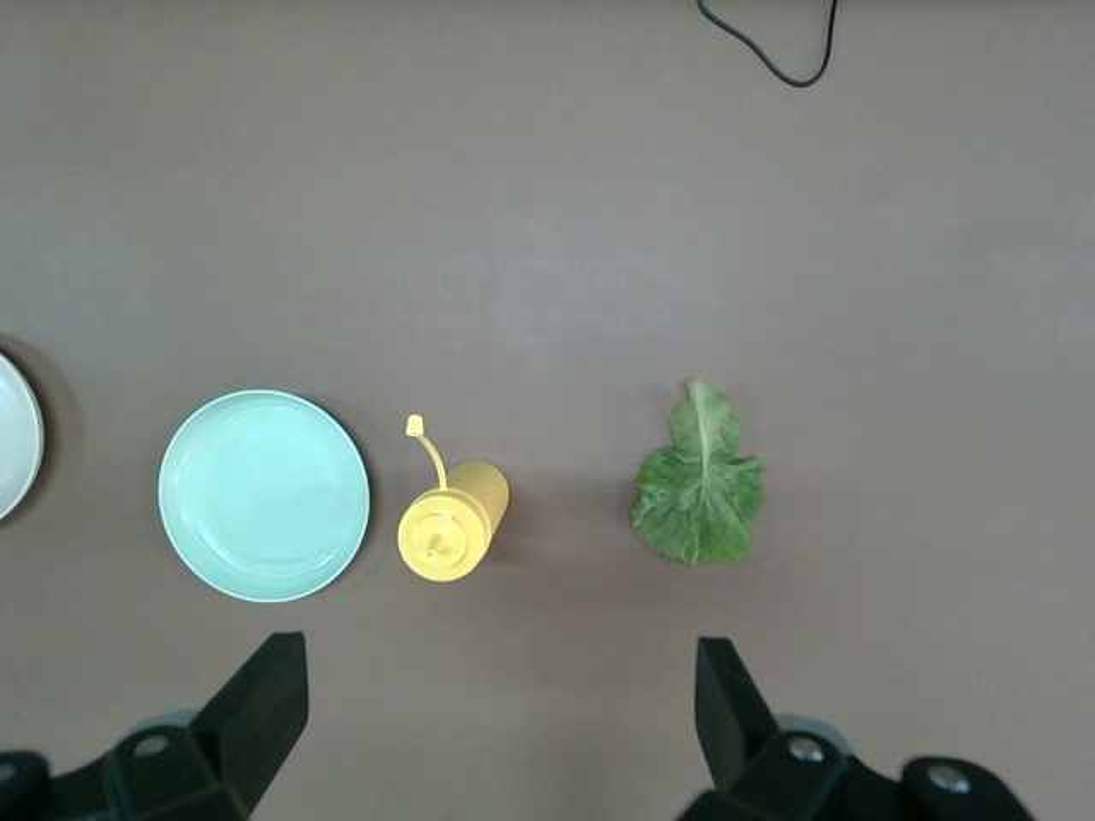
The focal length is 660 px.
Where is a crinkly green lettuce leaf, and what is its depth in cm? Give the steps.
Pixel: (693, 508)
Opposite edges: (674, 558), (731, 415)
Size in pixels = √((731 - 674)² + (558 - 415)²) = 154 px
Physical size ≈ 14.1 cm
Depth = focal length · physical size / size in pixels = 660 · 14.1 / 154 = 60.4 cm
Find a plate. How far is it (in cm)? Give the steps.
Pixel: (264, 479)
Opposite edges: (264, 390), (264, 601)
Size in pixels = 601 - 390 = 211 px
Physical size ≈ 19.7 cm
Depth = focal length · physical size / size in pixels = 660 · 19.7 / 211 = 61.6 cm
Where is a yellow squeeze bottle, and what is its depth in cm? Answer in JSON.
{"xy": [447, 529], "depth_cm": 44.8}
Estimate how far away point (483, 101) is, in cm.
59.6
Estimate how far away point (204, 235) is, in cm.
61.5
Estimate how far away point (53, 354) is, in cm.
63.0
